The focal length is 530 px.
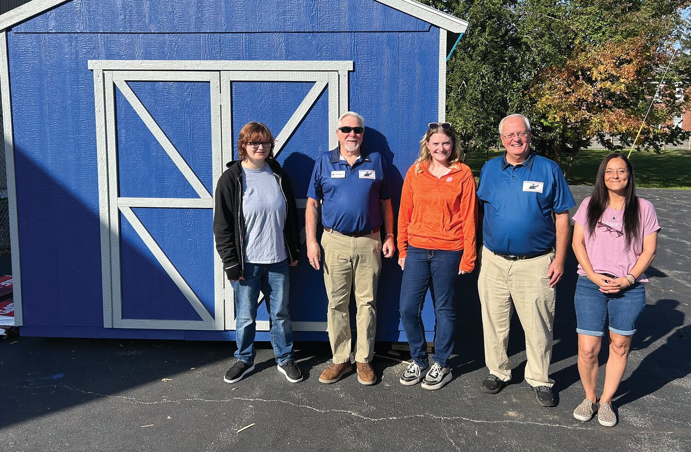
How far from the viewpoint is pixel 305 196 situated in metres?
4.30

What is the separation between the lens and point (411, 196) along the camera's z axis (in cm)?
379

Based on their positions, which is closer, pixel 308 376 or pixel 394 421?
pixel 394 421

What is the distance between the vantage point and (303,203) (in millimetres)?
4316

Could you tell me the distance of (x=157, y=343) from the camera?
475 centimetres

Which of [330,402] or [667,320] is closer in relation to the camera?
[330,402]

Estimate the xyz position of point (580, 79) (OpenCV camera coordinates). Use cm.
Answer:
(763, -477, 1714)

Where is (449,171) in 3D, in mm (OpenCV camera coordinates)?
(722, -374, 3646)

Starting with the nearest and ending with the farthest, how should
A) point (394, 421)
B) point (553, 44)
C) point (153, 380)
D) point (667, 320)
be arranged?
point (394, 421)
point (153, 380)
point (667, 320)
point (553, 44)

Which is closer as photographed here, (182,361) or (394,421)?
(394,421)

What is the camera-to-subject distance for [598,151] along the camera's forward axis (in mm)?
33688

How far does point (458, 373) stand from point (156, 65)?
3417mm

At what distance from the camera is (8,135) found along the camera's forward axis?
440cm

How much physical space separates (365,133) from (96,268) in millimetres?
2558

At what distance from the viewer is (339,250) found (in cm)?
389

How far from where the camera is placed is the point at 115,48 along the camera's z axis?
4.21 meters

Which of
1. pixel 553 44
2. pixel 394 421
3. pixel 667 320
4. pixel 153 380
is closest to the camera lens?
pixel 394 421

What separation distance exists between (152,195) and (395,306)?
2209 millimetres

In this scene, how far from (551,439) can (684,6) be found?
837 inches

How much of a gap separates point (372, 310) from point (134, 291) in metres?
2.08

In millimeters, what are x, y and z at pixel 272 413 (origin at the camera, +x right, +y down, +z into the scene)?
(-488, 1248, 3523)

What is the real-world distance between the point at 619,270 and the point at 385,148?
1.91m

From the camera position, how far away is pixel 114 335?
4.61 metres
